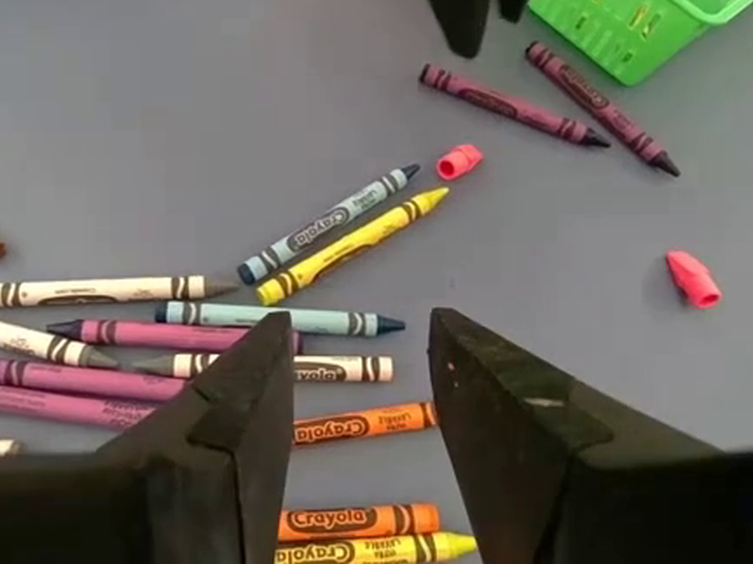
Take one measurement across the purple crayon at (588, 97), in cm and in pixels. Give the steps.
True size ≈ 9.1 cm
Edges: (529, 46), (678, 175)
Size in the image = √((678 − 529)² + (175 − 46)²) = 197 px
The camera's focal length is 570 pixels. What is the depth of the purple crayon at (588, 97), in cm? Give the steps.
Depth = focal length × true size ÷ size in the image = 570 × 9.1 ÷ 197 = 26.3 cm
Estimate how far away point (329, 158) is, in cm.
24.7
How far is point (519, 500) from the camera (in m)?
0.070
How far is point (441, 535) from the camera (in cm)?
18.2
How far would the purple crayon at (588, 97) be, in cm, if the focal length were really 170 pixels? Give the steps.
Depth = focal length × true size ÷ size in the image = 170 × 9.1 ÷ 197 = 7.9 cm
